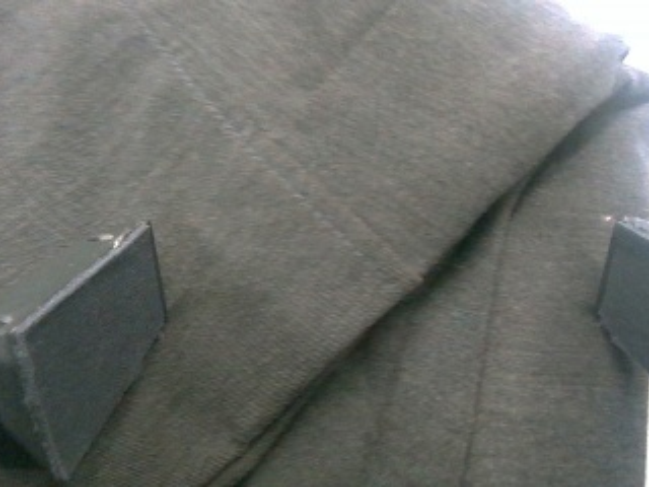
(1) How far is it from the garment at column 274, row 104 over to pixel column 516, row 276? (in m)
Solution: Somewhere around 0.082 metres.
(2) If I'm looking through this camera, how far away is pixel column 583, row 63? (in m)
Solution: Roughly 0.104 metres.
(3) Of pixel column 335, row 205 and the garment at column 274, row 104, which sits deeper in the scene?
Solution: The garment at column 274, row 104 is further away.
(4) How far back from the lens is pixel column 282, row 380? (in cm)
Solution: Around 9.1 centimetres.
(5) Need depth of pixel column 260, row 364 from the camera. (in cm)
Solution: Depth: 10.7 centimetres.
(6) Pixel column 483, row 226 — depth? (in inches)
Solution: Pixel column 483, row 226 sits about 4.4 inches away.
